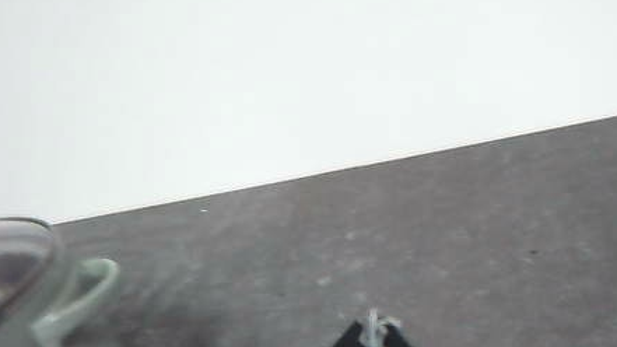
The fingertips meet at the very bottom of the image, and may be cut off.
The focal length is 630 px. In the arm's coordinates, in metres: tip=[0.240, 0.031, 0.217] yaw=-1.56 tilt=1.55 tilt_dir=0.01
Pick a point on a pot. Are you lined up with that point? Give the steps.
Pot: pixel (4, 342)
Spot straight below the gripper: below the image
Gap right in the image ≈ -0.215 m
Gap up in the image ≈ 0.170 m
Image right, in the arm's axes = (cos(yaw), sin(yaw)) = (cos(-1.56), sin(-1.56)) = (0.011, -1.000)
Image up, in the arm's axes = (-sin(yaw), cos(yaw)) = (1.000, 0.011)
Move = gap right · image right + gap up · image up = -0.215 · (0.011, -1.000) + 0.170 · (1.000, 0.011) = (0.168, 0.217) m
Goal = tip + move = (0.240, 0.031) + (0.168, 0.217) = (0.408, 0.248) m
Length of the move = √(0.168² + 0.217²) = 0.274 m
Lined up (within 0.02 m)? 0.274 ≥ 0.02, so no
